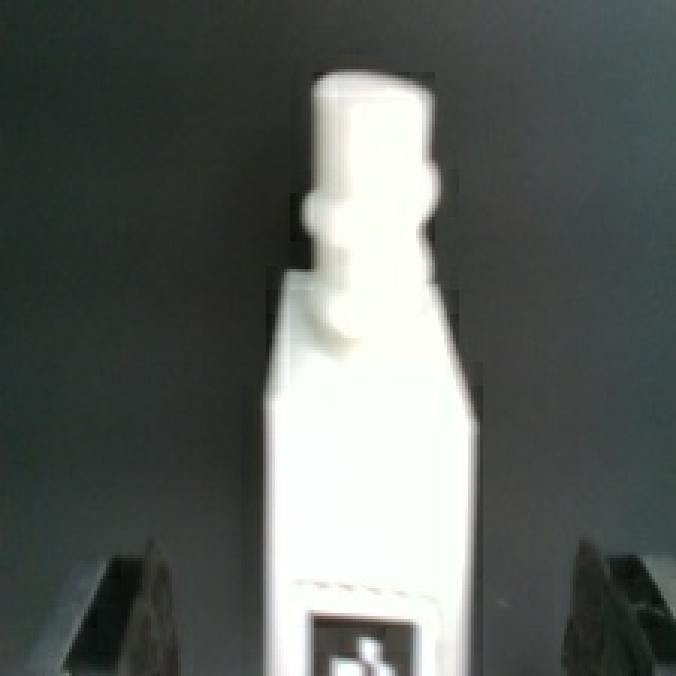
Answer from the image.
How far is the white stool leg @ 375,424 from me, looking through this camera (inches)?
3.4 inches
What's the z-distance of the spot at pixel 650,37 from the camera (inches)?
4.2 inches
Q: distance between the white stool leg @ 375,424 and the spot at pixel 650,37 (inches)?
3.2 inches
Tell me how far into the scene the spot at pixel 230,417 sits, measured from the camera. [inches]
4.6 inches
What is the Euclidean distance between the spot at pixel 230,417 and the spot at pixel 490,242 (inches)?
2.6 inches
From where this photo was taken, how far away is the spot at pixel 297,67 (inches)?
4.3 inches
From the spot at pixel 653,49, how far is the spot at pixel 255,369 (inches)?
4.0 inches
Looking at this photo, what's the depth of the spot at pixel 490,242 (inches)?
4.4 inches
